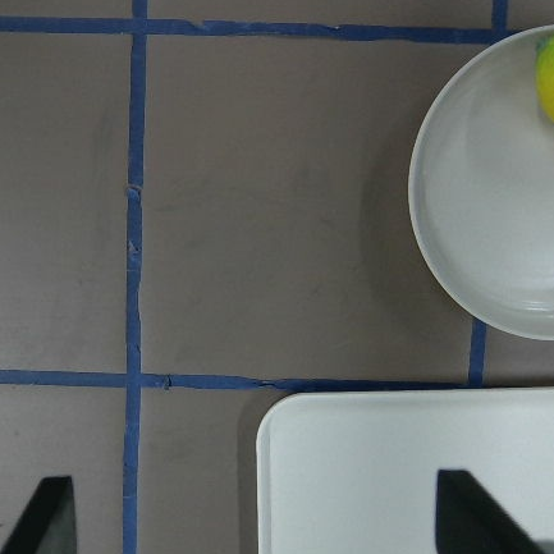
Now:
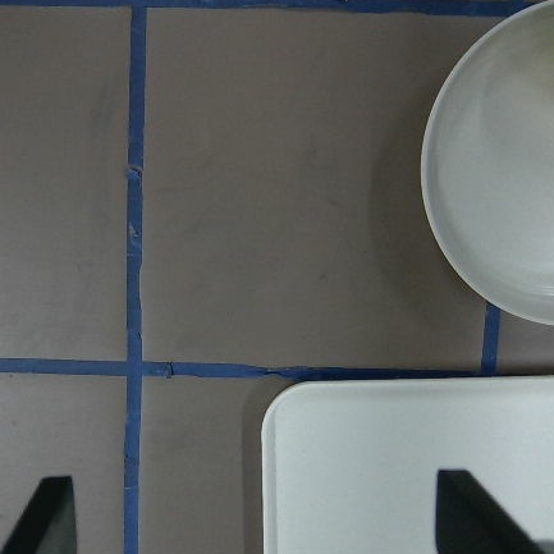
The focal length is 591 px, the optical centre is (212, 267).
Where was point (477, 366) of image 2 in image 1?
[464, 378]
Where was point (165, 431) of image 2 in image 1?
[163, 441]
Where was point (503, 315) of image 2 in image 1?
[489, 329]
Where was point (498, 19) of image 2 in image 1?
[482, 47]
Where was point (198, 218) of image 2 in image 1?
[196, 235]
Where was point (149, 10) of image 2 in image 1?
[148, 37]
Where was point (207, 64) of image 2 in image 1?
[205, 88]
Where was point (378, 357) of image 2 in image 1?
[368, 369]
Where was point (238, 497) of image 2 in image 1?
[234, 505]
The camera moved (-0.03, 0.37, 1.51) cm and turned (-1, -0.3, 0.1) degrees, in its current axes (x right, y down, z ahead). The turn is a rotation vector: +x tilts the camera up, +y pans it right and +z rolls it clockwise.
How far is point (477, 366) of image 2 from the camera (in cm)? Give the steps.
Same point in image 1: (464, 378)
Lens distortion: small
Corrected for the turn = (464, 378) rotated by (1, 0.3, -0.1) degrees = (467, 367)
Shift in x = 467 - 477 = -10 px
Pixels from centre = 467 - 212 = 255 px
Depth = (focal length * move right - pixels from centre * move ahead) / shift = (591 * (-0.03) - 255 * 1.51) / (-10) = (-17.73 - 385.05) / (-10) = -402.78 / (-10) = 40.3 cm
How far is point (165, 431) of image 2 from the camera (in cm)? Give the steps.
Same point in image 1: (163, 441)
Lens distortion: small
Corrected for the turn = (163, 441) rotated by (1, 0.3, -0.1) degrees = (167, 430)
Shift in x = 167 - 165 = 2 px, too small to triangulate
Depth ~ 40.6 cm
